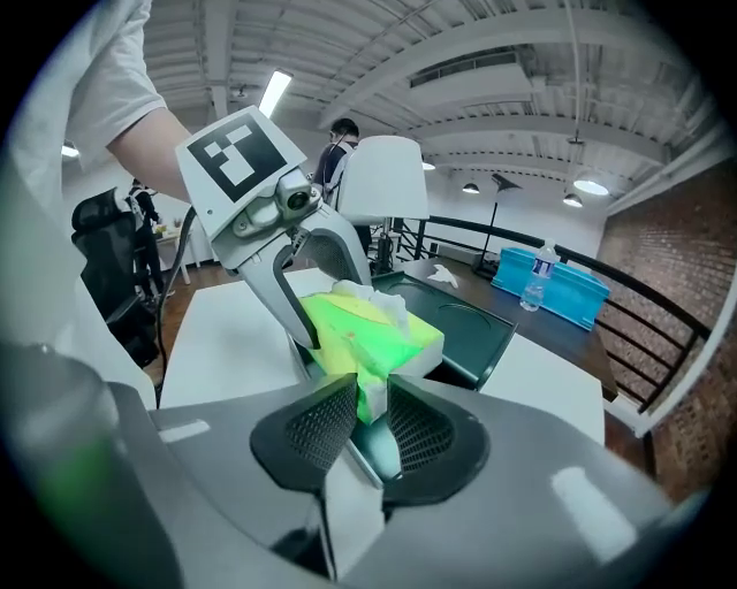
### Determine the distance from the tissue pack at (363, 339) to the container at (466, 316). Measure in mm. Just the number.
191

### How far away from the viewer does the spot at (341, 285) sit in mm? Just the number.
164

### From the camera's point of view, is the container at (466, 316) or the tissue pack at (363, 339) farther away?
container

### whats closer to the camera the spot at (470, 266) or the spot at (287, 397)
spot at (287, 397)

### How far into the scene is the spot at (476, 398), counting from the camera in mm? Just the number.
68

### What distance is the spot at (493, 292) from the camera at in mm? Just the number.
541

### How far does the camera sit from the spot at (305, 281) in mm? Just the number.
489

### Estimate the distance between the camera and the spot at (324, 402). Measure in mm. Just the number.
72

